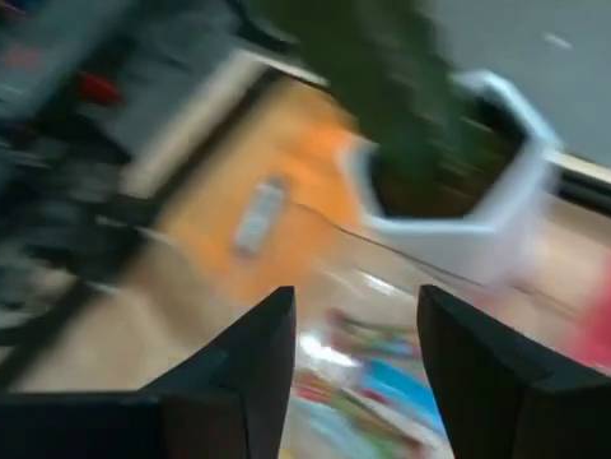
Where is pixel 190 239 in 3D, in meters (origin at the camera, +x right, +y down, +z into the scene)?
(-0.164, 0.013, 0.595)

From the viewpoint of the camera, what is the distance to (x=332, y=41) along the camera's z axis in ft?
0.665

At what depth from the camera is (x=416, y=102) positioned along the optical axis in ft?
0.731

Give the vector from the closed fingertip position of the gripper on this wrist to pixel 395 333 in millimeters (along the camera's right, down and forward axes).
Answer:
(63, 70, 243)

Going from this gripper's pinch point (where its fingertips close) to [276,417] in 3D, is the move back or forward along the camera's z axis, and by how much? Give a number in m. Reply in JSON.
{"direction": "back", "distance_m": 0.028}

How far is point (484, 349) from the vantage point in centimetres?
6.8

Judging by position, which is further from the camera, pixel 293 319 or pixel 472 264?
pixel 472 264

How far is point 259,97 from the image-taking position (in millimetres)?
678

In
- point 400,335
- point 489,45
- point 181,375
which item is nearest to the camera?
point 181,375

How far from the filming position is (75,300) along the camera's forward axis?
0.645 m

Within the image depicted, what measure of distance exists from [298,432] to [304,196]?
270 millimetres

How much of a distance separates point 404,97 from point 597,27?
0.368m

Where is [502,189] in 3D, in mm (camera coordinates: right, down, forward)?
(120, -25, 248)

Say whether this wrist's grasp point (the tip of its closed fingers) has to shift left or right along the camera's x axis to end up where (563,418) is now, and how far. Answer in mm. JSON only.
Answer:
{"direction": "right", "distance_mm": 18}

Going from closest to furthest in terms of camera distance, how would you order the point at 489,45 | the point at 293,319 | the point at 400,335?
1. the point at 293,319
2. the point at 400,335
3. the point at 489,45

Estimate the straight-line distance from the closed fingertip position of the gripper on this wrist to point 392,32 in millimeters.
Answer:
146

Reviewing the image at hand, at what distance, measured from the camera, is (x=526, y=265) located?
1.134 feet

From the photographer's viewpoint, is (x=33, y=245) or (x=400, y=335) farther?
(x=33, y=245)

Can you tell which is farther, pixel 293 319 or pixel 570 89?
pixel 570 89

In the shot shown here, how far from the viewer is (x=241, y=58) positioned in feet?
2.530

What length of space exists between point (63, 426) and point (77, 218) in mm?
442

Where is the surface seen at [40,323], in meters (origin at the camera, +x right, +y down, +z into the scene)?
(-0.399, 0.141, 0.628)

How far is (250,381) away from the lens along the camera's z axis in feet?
0.202

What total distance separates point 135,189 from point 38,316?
24.9 centimetres

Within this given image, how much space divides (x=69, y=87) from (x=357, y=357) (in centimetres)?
84.8

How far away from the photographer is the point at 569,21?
0.455m

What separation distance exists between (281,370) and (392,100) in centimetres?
18.0
